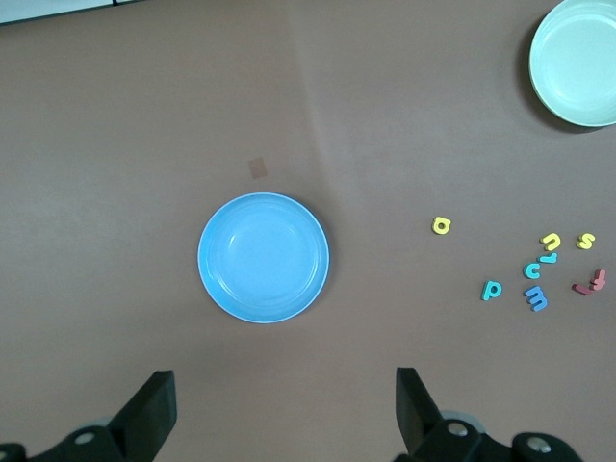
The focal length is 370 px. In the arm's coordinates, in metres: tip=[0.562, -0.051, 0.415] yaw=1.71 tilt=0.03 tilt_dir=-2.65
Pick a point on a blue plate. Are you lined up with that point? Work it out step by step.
Blue plate: at (263, 257)
Spot straight below the gripper: (307, 259)
Gap right in the picture ≈ -0.069 m
Gap up in the picture ≈ 0.004 m
Picture right, in the arm's axes = (cos(yaw), sin(yaw)) = (cos(1.71), sin(1.71)) = (-0.139, 0.990)
Picture up, in the arm's axes = (-sin(yaw), cos(yaw)) = (-0.990, -0.139)
Move = gap right × picture right + gap up × picture up = -0.069 × (-0.139, 0.990) + 0.004 × (-0.990, -0.139) = (0.006, -0.069) m
New position = tip + move = (0.562, -0.051) + (0.006, -0.069) = (0.568, -0.120) m
Length of the move = √(0.006² + (-0.069)²) = 0.069 m
Lined up (within 0.02 m)? 0.069 ≥ 0.02, so no
